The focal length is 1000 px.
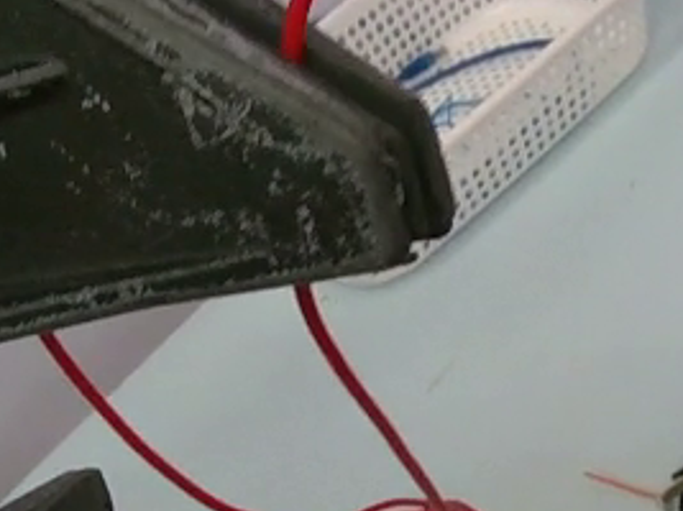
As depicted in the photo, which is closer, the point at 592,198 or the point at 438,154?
the point at 438,154

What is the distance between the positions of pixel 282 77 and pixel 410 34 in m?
0.807

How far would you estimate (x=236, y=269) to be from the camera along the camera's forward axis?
0.304ft

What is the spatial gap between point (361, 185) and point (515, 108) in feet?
1.986

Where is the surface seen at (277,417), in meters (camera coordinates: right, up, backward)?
(-0.042, -0.109, -0.664)

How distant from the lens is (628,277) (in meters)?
0.608

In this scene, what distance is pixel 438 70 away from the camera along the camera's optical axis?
0.865 meters

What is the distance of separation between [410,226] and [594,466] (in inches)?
18.29

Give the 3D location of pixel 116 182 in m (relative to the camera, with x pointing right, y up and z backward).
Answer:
(-0.021, 0.007, -0.096)

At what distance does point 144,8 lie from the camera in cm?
8.9

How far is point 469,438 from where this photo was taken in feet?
1.889

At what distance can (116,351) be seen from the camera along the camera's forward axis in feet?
2.644

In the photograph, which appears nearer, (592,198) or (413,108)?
(413,108)

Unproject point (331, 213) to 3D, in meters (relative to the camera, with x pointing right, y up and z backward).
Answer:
(-0.001, 0.003, -0.087)

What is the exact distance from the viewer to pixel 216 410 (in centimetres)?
69.8

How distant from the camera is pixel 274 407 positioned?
0.671m

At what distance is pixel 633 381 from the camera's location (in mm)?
550

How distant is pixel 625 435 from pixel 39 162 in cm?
47.6

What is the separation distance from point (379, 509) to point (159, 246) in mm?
495

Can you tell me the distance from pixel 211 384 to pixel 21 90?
0.639 metres
